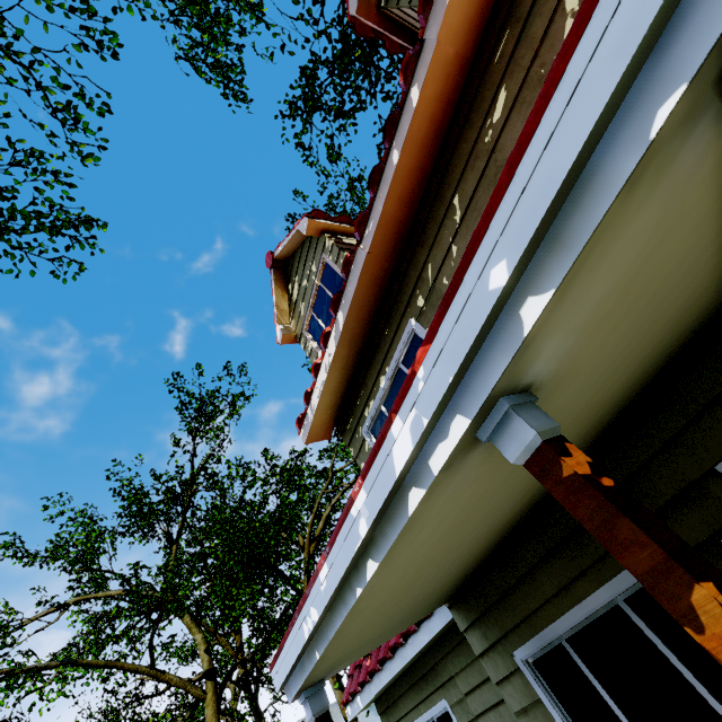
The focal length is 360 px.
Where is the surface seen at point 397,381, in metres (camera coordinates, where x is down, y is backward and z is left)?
(0.28, -4.76, -0.48)

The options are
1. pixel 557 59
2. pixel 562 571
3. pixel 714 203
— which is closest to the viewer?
pixel 557 59

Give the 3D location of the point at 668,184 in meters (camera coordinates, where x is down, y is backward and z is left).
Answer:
(-0.49, -1.01, -0.86)

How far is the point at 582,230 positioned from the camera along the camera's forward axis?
99 cm

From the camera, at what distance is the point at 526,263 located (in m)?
1.11

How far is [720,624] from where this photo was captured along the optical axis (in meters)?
0.90

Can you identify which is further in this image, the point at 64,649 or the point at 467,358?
the point at 64,649

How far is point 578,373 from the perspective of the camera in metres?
1.60

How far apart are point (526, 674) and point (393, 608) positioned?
178cm

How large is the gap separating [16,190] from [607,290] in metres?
12.9

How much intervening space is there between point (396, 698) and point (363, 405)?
573 centimetres

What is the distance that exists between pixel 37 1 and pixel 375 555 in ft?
35.7

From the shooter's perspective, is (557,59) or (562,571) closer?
(557,59)

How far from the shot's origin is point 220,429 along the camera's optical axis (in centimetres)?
1744

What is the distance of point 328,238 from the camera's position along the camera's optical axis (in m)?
5.90

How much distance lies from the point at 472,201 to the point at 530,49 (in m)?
1.21

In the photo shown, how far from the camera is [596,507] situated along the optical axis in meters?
1.12

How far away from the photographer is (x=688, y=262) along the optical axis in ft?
4.75

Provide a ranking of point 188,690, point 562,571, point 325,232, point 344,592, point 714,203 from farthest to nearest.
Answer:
point 188,690 → point 325,232 → point 562,571 → point 344,592 → point 714,203

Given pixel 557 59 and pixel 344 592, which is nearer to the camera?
pixel 557 59

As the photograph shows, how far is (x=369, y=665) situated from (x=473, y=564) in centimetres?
459

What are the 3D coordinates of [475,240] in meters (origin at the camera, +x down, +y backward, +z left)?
(-0.40, -1.20, -0.38)

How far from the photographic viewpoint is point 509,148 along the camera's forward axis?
10.6ft
